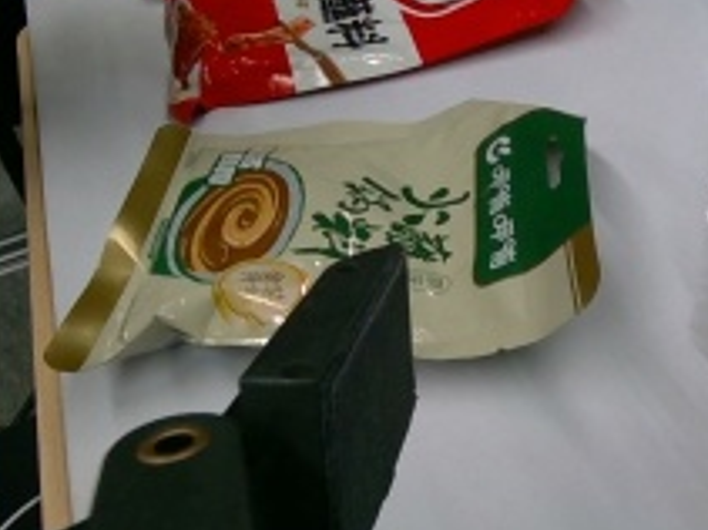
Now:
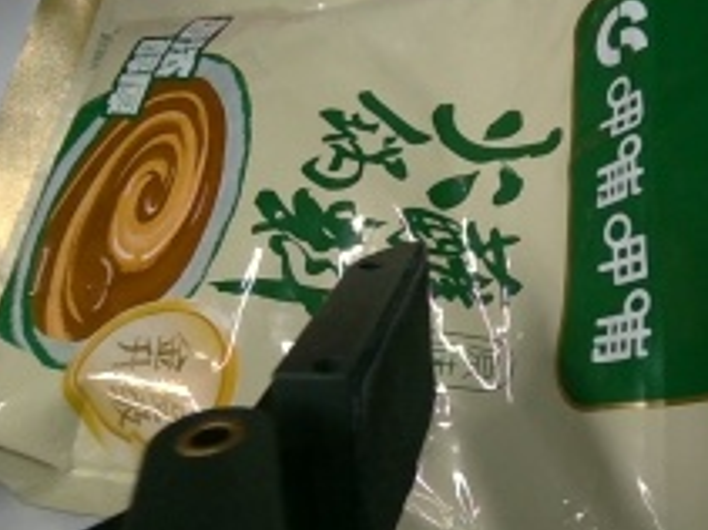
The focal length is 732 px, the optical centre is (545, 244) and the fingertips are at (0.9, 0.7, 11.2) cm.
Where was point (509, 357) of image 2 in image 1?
[447, 279]
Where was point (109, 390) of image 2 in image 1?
[238, 291]
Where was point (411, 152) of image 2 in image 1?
[392, 202]
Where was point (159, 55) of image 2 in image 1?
[237, 159]
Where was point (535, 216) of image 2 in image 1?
[456, 227]
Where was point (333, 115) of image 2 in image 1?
[350, 184]
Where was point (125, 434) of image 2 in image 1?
[245, 314]
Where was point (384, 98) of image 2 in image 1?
[376, 180]
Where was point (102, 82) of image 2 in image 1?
[199, 171]
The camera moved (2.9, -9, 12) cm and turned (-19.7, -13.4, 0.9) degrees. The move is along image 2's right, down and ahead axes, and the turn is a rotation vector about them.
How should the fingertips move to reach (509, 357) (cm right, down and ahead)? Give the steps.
Match in image 1: (447, 279)
Lens distortion: small
With the camera's turn undone = (447, 279) rotated by (19.7, 13.4, -0.9) degrees = (619, 20)
Disparity in y = 20 - 357 = -337 px
Pixels from centre = 20 - 244 = -224 px
Depth = (focal length × move down - pixels from centre × move ahead) / disparity = (732 × (-9) - (-224) × 12) / (-337) = (-6588 - (-2688)) / (-337) = -3900 / (-337) = 11.6 cm
Right of the camera = (x - centre x) × depth / focal length = (509 - 545) × 11.6 / 732 = -0.6 cm
Down from the camera = (y - centre y) × depth / focal length = (357 - 244) × 11.6 / 732 = 1.8 cm
Offset = (right, down, depth) - fingertips = (-0.6, 1.8, 11.6) - (0.9, 0.7, 11.2) = (-1.5, 1.1, 0.4) cm
If I closed now, would that point be between the fingertips? maybe
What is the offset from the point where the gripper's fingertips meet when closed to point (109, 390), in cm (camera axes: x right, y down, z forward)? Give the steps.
Match in image 1: (238, 291)
Lens distortion: small
With the camera's turn undone = (238, 291) rotated by (19.7, 13.4, -0.9) degrees = (417, 42)
Disparity in y = 42 - 390 = -348 px
Pixels from centre = 42 - 244 = -202 px
Depth = (focal length × move down - pixels from centre × move ahead) / disparity = (732 × (-9) - (-202) × 12) / (-348) = (-6588 - (-2424)) / (-348) = -4164 / (-348) = 12.0 cm
Right of the camera = (x - centre x) × depth / focal length = (109 - 545) × 12.0 / 732 = -7.1 cm
Down from the camera = (y - centre y) × depth / focal length = (390 - 244) × 12.0 / 732 = 2.4 cm
Offset = (right, down, depth) - fingertips = (-7.1, 2.4, 12.0) - (0.9, 0.7, 11.2) = (-8.0, 1.7, 0.8) cm
If I closed now, would that point be between the fingertips? no
